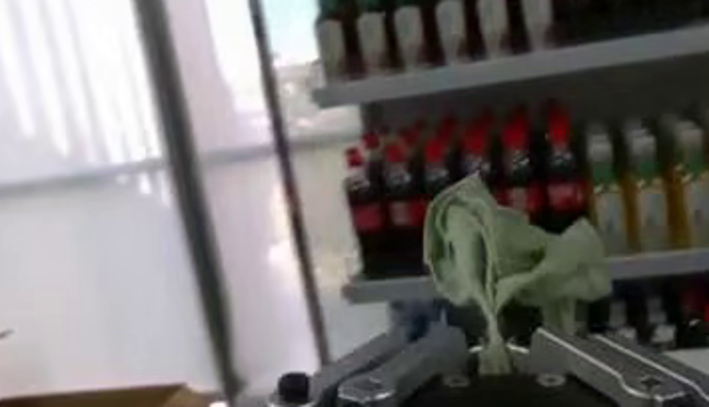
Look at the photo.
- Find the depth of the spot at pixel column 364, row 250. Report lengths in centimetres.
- ~121.1cm
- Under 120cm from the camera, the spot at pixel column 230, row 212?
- no
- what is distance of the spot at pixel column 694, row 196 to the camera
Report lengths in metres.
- ~0.996m
